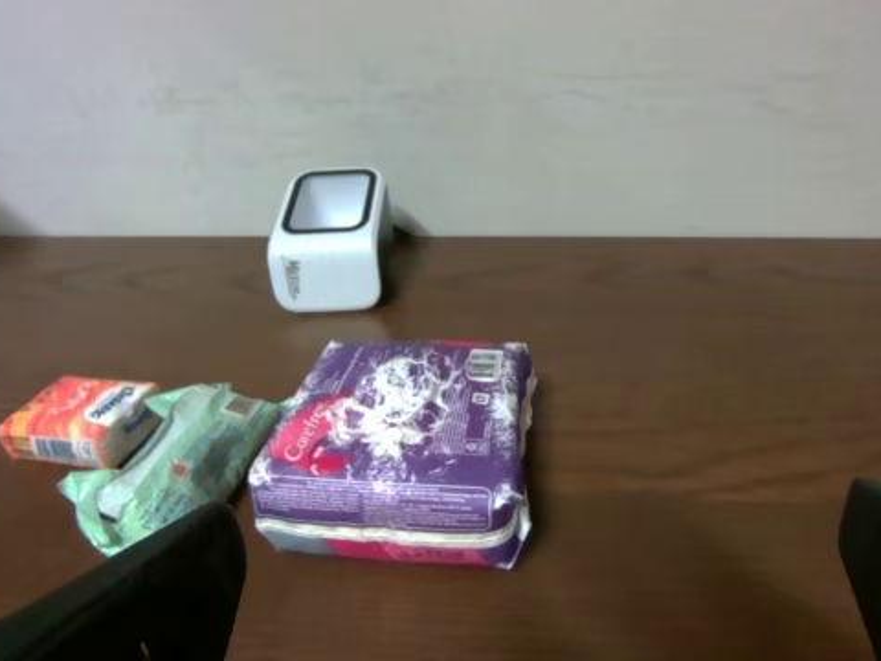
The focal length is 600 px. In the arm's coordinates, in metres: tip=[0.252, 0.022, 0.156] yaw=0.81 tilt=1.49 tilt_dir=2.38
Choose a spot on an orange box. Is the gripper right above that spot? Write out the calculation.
Orange box: pixel (85, 421)
Going straight down, the gripper lands: below the picture
Gap right in the picture: about -0.255 m
Gap up in the picture: about 0.198 m
Picture right, in the arm's axes = (cos(yaw), sin(yaw)) = (cos(0.81), sin(0.81)) = (0.689, 0.724)
Picture up, in the arm's axes = (-sin(yaw), cos(yaw)) = (-0.724, 0.689)
Move = gap right * picture right + gap up * picture up = -0.255 * (0.689, 0.724) + 0.198 * (-0.724, 0.689) = (-0.319, -0.048) m
New position = tip + move = (0.252, 0.022) + (-0.319, -0.048) = (-0.067, -0.026) m
Length of the move = sqrt((-0.319)^2 + (-0.048)^2) = 0.323 m
Lined up (within 0.02 m)? 0.323 >= 0.02, so no
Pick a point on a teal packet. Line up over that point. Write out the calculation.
Teal packet: pixel (184, 470)
Going straight down, the gripper lands: below the picture
Gap right in the picture: about -0.174 m
Gap up in the picture: about 0.154 m
Picture right, in the arm's axes = (cos(yaw), sin(yaw)) = (cos(0.81), sin(0.81)) = (0.689, 0.724)
Picture up, in the arm's axes = (-sin(yaw), cos(yaw)) = (-0.724, 0.689)
Move = gap right * picture right + gap up * picture up = -0.174 * (0.689, 0.724) + 0.154 * (-0.724, 0.689) = (-0.231, -0.020) m
New position = tip + move = (0.252, 0.022) + (-0.231, -0.020) = (0.021, 0.002) m
Length of the move = sqrt((-0.231)^2 + (-0.020)^2) = 0.232 m
Lined up before moving (within 0.02 m)? 0.232 >= 0.02, so no
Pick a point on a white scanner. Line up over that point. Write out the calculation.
White scanner: pixel (334, 232)
Going straight down, the gripper lands: below the picture
Gap right in the picture: about -0.155 m
Gap up in the picture: about 0.376 m
Picture right, in the arm's axes = (cos(yaw), sin(yaw)) = (cos(0.81), sin(0.81)) = (0.689, 0.724)
Picture up, in the arm's axes = (-sin(yaw), cos(yaw)) = (-0.724, 0.689)
Move = gap right * picture right + gap up * picture up = -0.155 * (0.689, 0.724) + 0.376 * (-0.724, 0.689) = (-0.379, 0.147) m
New position = tip + move = (0.252, 0.022) + (-0.379, 0.147) = (-0.127, 0.169) m
Length of the move = sqrt((-0.379)^2 + 0.147^2) = 0.407 m
Lined up before moving (within 0.02 m)? 0.407 >= 0.02, so no
